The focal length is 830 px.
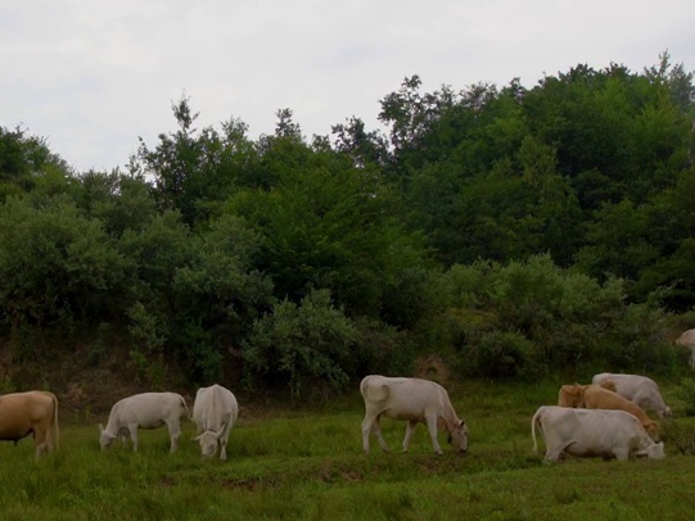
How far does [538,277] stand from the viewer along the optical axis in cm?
3054

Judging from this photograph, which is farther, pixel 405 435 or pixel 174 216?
pixel 174 216

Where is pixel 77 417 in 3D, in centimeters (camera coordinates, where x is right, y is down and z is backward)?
(-727, 426, -2148)

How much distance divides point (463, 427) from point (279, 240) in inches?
519

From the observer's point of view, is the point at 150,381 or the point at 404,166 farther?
the point at 404,166

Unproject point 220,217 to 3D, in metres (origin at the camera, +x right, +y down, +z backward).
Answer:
(-4.63, -1.55, -29.93)

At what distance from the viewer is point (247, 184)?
1540 inches

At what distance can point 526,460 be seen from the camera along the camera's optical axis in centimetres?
1445

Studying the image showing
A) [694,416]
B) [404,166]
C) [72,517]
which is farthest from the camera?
[404,166]

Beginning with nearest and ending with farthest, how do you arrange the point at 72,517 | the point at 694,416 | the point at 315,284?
the point at 72,517, the point at 694,416, the point at 315,284

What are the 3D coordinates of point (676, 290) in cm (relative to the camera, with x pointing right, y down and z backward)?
(1501, 154, -4262)

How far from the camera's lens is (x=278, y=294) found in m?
27.2

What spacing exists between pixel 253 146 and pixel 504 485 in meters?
32.7

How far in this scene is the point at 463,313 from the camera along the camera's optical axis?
31695 millimetres

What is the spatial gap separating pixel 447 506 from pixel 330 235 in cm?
1862

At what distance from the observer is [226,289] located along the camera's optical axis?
2488 cm

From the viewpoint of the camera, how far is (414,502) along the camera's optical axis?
9728 millimetres

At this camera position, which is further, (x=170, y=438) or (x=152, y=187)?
(x=152, y=187)

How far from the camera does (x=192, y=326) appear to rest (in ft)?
79.9

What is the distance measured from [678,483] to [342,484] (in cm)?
421

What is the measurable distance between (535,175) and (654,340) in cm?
2955

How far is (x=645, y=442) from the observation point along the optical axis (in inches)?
584

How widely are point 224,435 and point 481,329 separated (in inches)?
595
